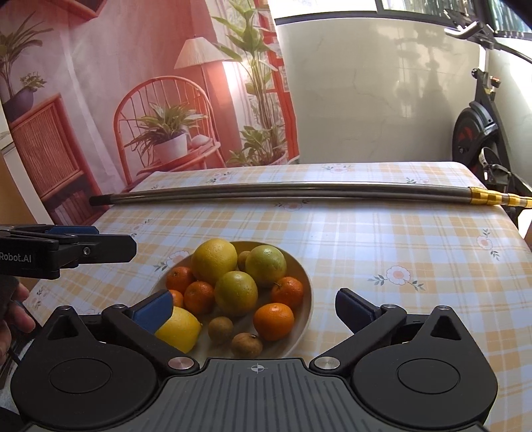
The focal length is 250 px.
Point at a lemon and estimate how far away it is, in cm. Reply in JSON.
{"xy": [180, 328], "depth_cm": 21.7}
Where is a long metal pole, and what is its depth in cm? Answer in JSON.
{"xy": [282, 193], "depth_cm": 43.1}
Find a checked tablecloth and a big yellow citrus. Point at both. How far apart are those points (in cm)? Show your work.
Checked tablecloth: pixel (381, 240), depth ≈ 30.7 cm
Big yellow citrus: pixel (213, 260), depth ≈ 27.5 cm
Difference across the image ≈ 21.9 cm
Depth difference = 30.7 - 27.5 = 3.2 cm
Distance = sqrt(difference across the image^2 + depth difference^2) = sqrt(21.9^2 + 3.2^2) = 22.1 cm
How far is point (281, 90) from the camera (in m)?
1.10
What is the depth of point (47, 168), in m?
0.56
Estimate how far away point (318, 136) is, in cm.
136.1
